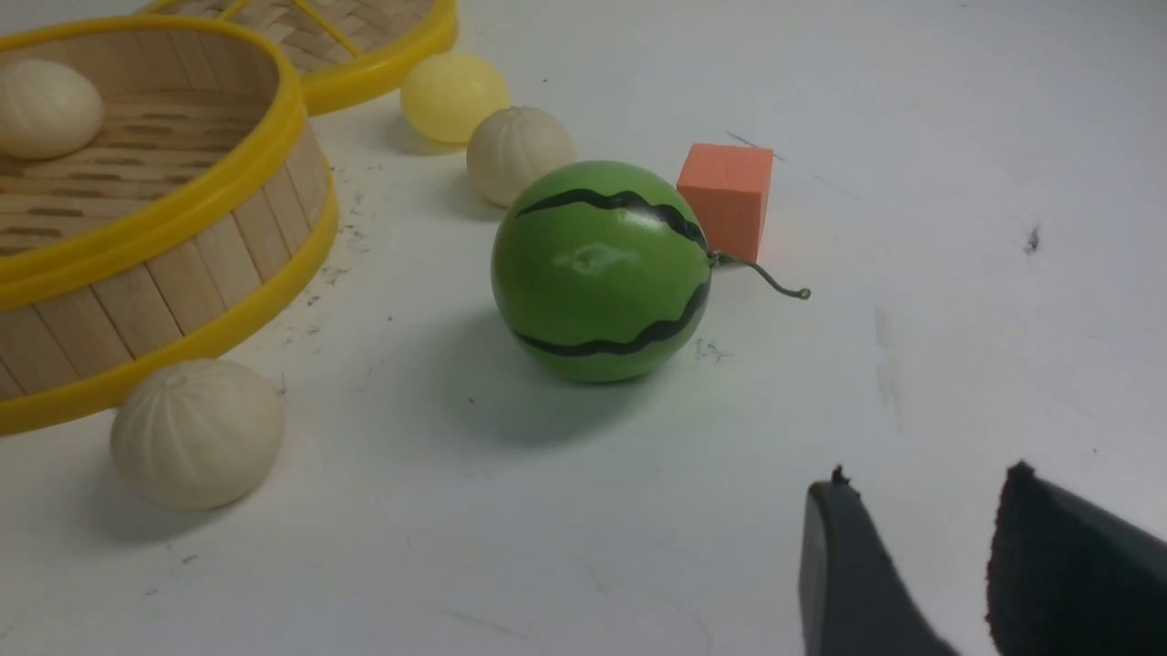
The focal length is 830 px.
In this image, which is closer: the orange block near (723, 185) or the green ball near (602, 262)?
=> the green ball
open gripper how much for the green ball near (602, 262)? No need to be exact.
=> approximately 7 cm
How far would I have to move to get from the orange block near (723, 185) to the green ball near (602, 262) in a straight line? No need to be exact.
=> approximately 9 cm
